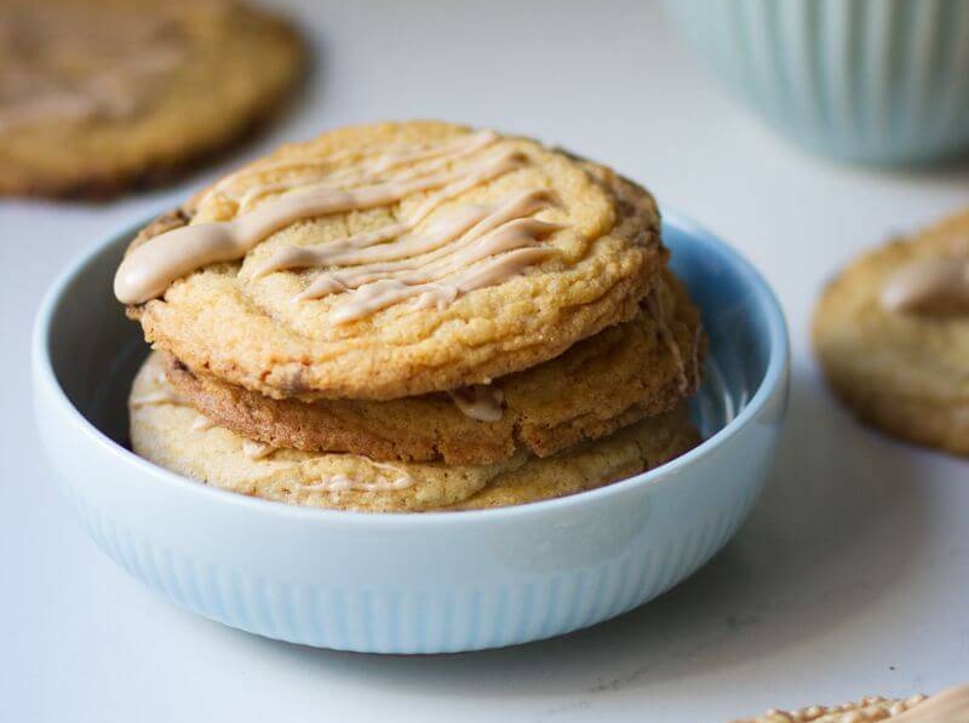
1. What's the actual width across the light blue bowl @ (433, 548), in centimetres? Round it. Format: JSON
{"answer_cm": 12}
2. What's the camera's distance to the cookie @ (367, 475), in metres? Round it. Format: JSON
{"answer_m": 0.38}
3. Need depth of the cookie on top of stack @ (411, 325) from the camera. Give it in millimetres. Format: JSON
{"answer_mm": 373}
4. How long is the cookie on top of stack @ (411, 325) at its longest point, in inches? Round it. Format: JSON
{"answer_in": 4}
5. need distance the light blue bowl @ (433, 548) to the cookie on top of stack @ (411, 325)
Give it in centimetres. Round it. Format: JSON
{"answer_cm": 4}
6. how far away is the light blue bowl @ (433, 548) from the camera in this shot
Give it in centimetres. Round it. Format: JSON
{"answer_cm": 36}
